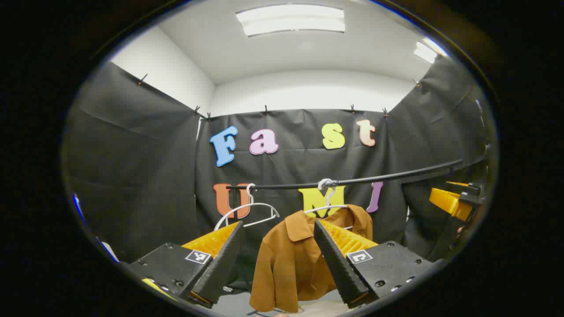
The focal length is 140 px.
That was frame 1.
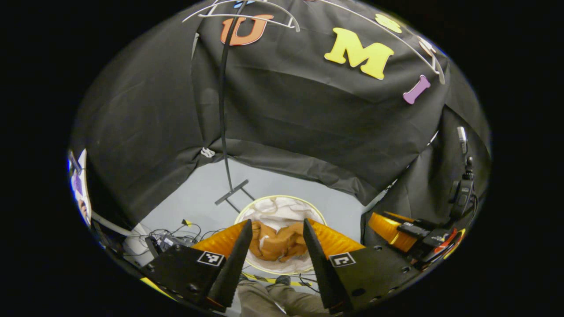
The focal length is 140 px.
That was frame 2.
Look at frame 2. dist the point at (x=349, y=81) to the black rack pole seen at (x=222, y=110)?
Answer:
Somewhere around 22.9 inches.
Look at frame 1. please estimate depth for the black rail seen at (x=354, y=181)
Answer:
About 12.7 inches.
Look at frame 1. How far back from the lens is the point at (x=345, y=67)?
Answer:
65.1 inches.
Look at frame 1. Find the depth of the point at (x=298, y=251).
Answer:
About 11.2 inches from the camera.
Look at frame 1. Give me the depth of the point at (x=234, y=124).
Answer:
Close to 42.6 inches.
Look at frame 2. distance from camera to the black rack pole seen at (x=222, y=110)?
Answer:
Roughly 17.0 inches.
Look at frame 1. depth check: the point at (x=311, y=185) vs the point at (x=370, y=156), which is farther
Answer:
The point at (x=370, y=156) is the farther one.
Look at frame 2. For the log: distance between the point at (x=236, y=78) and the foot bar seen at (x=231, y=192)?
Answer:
That's roughly 35.7 inches.
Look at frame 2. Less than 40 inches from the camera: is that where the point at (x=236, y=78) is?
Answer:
yes
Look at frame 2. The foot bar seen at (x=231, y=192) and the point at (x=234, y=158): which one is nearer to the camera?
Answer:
Pretty sure it's the foot bar seen at (x=231, y=192).
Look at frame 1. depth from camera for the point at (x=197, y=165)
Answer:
The point at (x=197, y=165) sits about 37.8 inches away.
